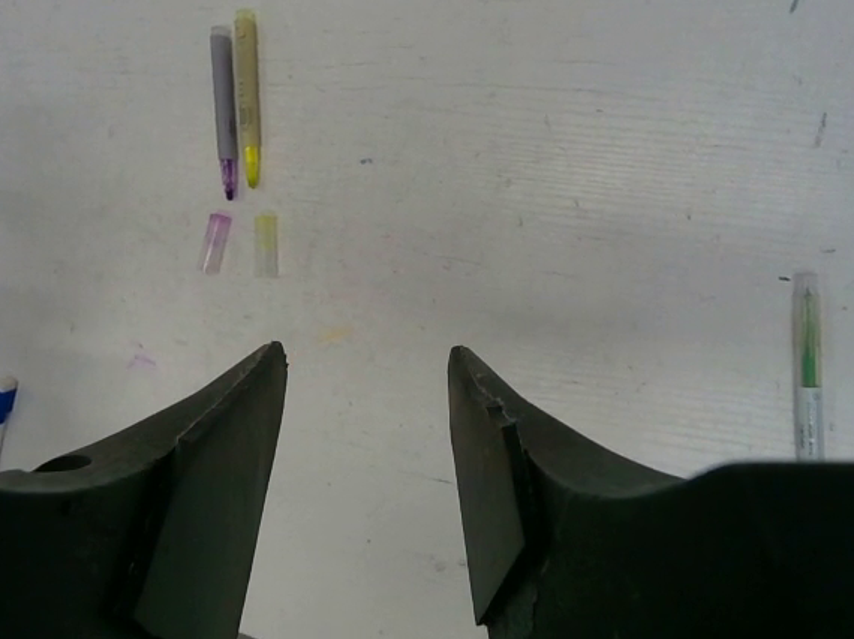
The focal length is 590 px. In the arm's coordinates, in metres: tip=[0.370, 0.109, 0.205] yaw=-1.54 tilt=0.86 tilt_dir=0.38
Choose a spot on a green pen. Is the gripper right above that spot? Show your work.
Green pen: pixel (806, 337)
Going straight down, the gripper lands at: (504, 294)
Gap right in the image ≈ 0.144 m
Gap up in the image ≈ -0.014 m
Image right, in the arm's axes = (cos(yaw), sin(yaw)) = (cos(-1.54), sin(-1.54)) = (0.031, -1.000)
Image up, in the arm's axes = (-sin(yaw), cos(yaw)) = (1.000, 0.031)
Move = gap right × image right + gap up × image up = 0.144 × (0.031, -1.000) + (-0.014) × (1.000, 0.031) = (-0.010, -0.144) m
Goal = tip + move = (0.370, 0.109) + (-0.010, -0.144) = (0.360, -0.035) m
Length of the move = √((-0.010)² + (-0.144)²) = 0.144 m
Lined up (within 0.02 m)? 0.144 ≥ 0.02, so no
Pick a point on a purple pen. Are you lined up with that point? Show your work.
Purple pen: pixel (220, 38)
Going straight down, the gripper lands at: (504, 294)
Gap right in the image ≈ -0.174 m
Gap up in the image ≈ 0.152 m
Image right, in the arm's axes = (cos(yaw), sin(yaw)) = (cos(-1.54), sin(-1.54)) = (0.031, -1.000)
Image up, in the arm's axes = (-sin(yaw), cos(yaw)) = (1.000, 0.031)
Move = gap right × image right + gap up × image up = -0.174 × (0.031, -1.000) + 0.152 × (1.000, 0.031) = (0.147, 0.179) m
Goal = tip + move = (0.370, 0.109) + (0.147, 0.179) = (0.517, 0.288) m
Length of the move = √(0.147² + 0.179²) = 0.232 m
Lined up (within 0.02 m)? 0.232 ≥ 0.02, so no
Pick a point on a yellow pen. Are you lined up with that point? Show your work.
Yellow pen: pixel (247, 75)
Going straight down, the gripper lands at: (504, 294)
Gap right in the image ≈ -0.155 m
Gap up in the image ≈ 0.128 m
Image right, in the arm's axes = (cos(yaw), sin(yaw)) = (cos(-1.54), sin(-1.54)) = (0.031, -1.000)
Image up, in the arm's axes = (-sin(yaw), cos(yaw)) = (1.000, 0.031)
Move = gap right × image right + gap up × image up = -0.155 × (0.031, -1.000) + 0.128 × (1.000, 0.031) = (0.123, 0.159) m
Goal = tip + move = (0.370, 0.109) + (0.123, 0.159) = (0.493, 0.268) m
Length of the move = √(0.123² + 0.159²) = 0.201 m
Lined up (within 0.02 m)? 0.201 ≥ 0.02, so no
